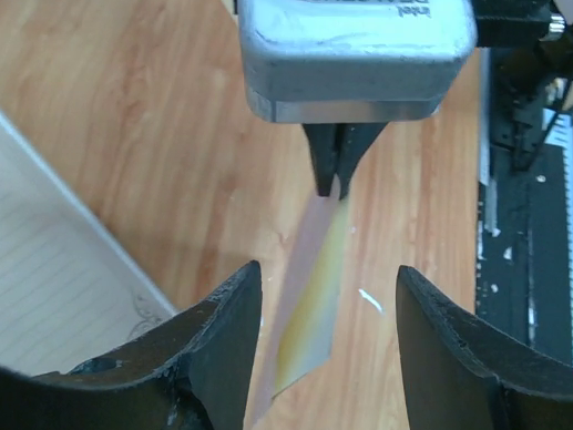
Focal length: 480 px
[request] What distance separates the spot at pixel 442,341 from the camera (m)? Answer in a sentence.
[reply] That's 0.087 m.
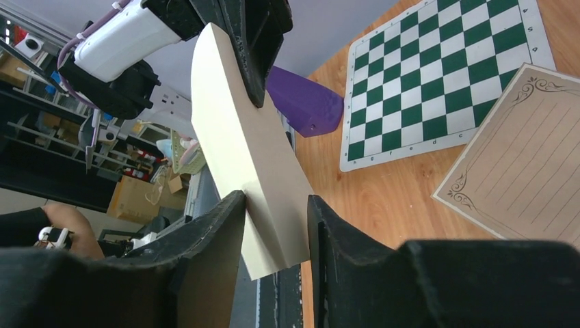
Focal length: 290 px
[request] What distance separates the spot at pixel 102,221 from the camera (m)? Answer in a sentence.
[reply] That's 3.911 m.
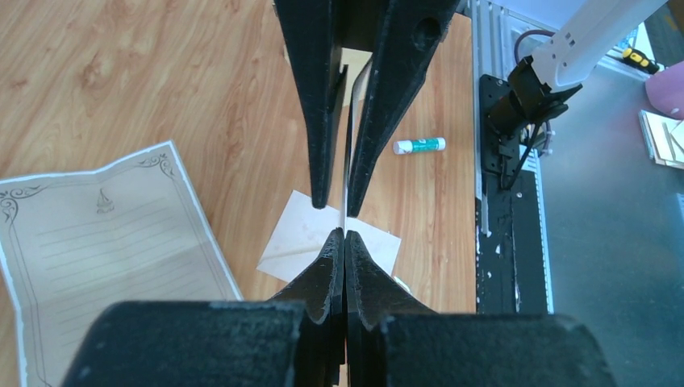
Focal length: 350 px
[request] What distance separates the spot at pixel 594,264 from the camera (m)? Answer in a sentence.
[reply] That's 0.566 m.
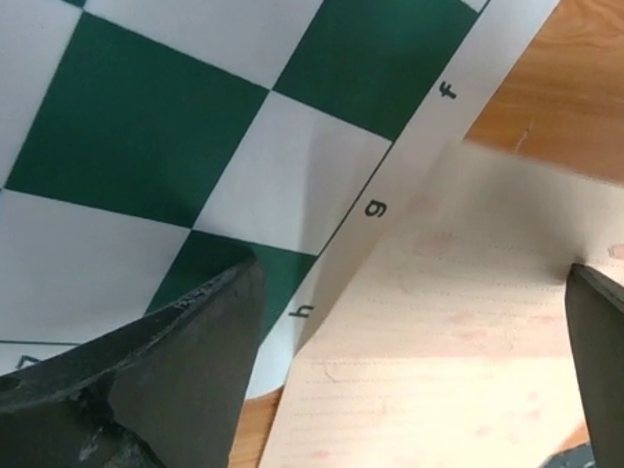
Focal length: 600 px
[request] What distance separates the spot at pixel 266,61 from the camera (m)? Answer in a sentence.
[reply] That's 0.122 m.
